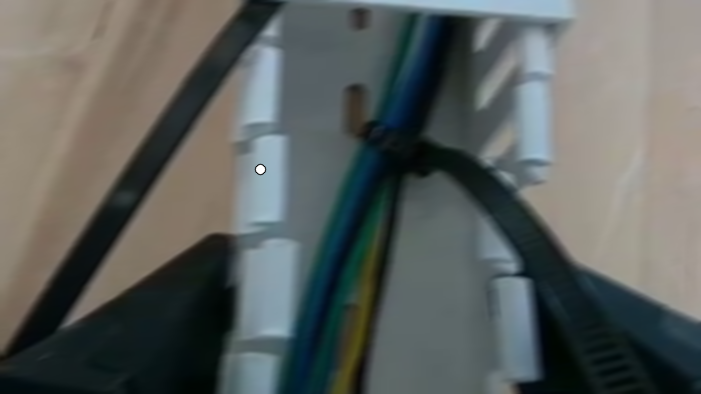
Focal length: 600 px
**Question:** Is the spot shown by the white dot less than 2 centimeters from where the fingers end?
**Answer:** no

